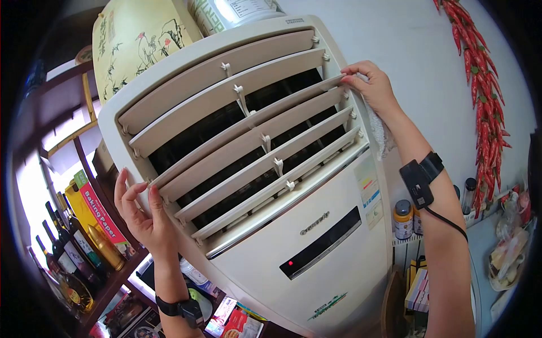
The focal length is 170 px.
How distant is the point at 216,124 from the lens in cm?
34.9

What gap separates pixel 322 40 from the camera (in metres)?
0.266

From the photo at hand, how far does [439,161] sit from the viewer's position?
0.608 feet

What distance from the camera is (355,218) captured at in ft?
1.175

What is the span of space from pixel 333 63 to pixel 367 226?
15.36 inches

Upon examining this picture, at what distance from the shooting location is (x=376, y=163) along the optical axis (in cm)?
36.3

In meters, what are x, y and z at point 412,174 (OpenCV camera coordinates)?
(0.187, 0.002, 0.188)

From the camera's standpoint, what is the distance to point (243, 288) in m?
0.291

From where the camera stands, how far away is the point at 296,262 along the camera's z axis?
32.0cm

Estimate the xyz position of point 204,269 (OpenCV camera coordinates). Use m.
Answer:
(-0.132, 0.176, 0.261)

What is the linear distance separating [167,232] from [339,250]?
354 mm

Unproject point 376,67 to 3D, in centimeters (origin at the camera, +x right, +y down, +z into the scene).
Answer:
(18.7, -20.0, 24.3)

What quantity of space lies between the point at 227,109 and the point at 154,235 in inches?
11.58

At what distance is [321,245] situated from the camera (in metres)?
0.334

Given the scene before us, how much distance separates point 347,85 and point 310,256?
0.358 metres

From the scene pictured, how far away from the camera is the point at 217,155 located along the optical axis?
25.3 centimetres
